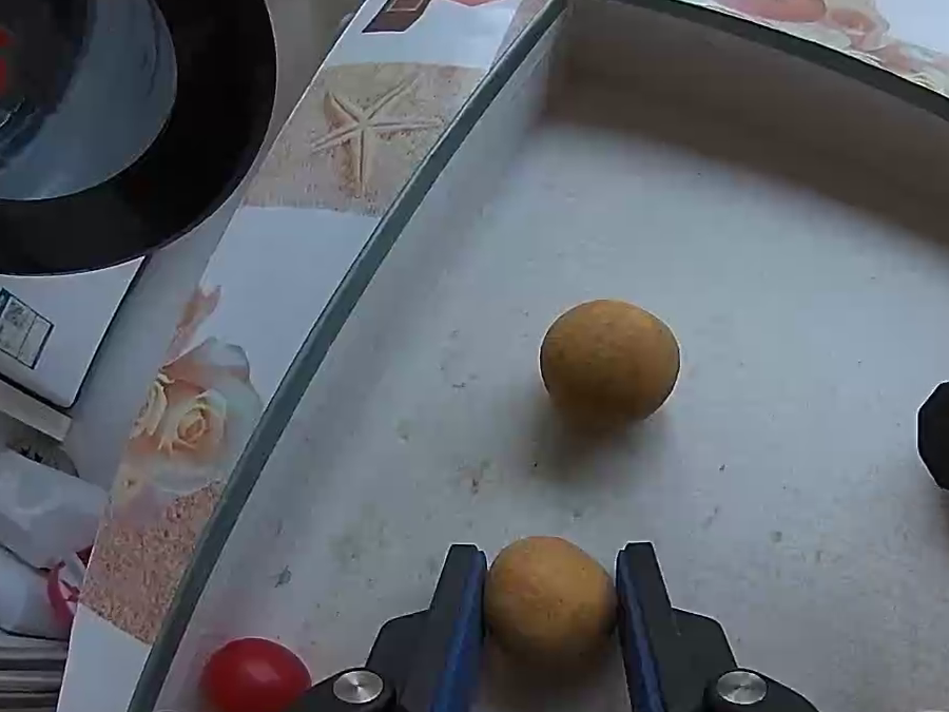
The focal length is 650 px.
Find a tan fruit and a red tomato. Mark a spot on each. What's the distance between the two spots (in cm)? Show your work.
Tan fruit: pixel (548, 600), depth ≈ 10.6 cm
Red tomato: pixel (250, 677), depth ≈ 11.0 cm
Offset in the image plane ≈ 6.3 cm
Depth offset = 11.0 - 10.6 = 0.4 cm
Straight-line distance = √(offset in the image plane² + depth offset²) = √(6.3² + 0.4²) = 6.3 cm
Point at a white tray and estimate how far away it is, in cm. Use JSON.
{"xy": [841, 244], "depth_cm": 15.6}
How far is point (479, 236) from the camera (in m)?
0.16
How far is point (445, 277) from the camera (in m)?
0.16
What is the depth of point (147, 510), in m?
0.14
